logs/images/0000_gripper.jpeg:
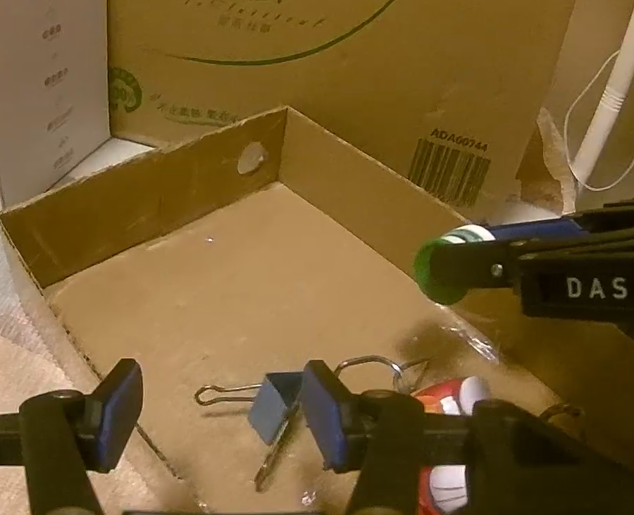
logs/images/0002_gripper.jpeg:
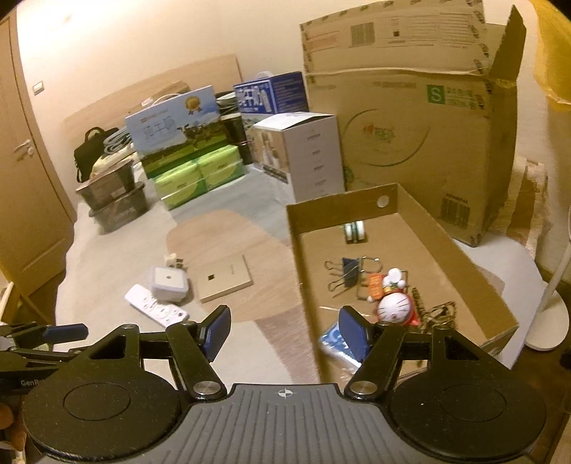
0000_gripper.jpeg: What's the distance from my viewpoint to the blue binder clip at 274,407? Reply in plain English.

22.5 centimeters from the camera.

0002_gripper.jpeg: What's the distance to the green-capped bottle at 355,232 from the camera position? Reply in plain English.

It's about 42.6 centimeters away.

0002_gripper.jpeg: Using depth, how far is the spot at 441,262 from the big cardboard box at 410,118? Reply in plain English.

Somewhere around 22.8 centimeters.

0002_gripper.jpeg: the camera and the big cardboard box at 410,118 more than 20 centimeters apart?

Yes.

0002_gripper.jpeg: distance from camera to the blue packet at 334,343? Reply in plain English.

27.0 centimeters, roughly.

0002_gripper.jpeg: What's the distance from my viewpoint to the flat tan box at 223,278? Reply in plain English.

The depth is 42.4 centimeters.

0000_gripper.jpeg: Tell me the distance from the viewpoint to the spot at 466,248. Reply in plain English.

It's 20.4 centimeters away.

